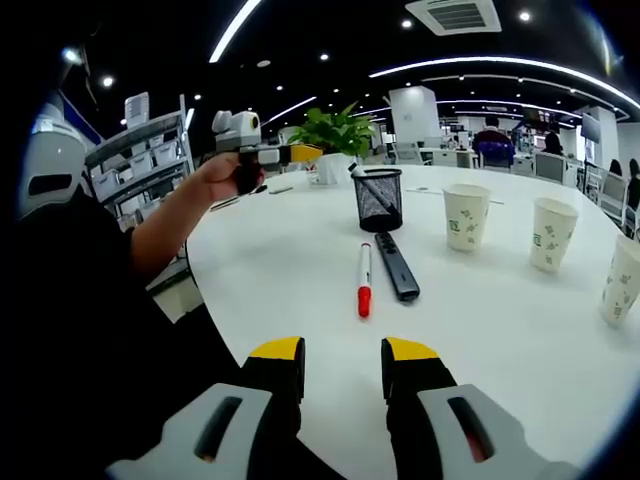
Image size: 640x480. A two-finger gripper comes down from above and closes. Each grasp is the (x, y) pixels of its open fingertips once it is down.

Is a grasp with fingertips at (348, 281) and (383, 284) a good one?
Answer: Yes

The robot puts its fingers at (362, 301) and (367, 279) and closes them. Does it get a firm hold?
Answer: No

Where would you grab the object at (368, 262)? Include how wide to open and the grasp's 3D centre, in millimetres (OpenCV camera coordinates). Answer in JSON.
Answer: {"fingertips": [[350, 278], [380, 276]], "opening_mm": 35, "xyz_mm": [33, 38, 243]}

